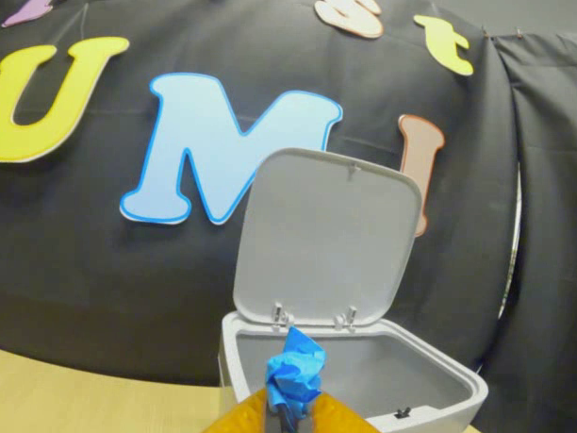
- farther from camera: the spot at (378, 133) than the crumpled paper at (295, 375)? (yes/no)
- yes
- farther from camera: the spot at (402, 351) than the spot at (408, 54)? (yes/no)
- no
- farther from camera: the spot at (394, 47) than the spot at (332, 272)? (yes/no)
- yes
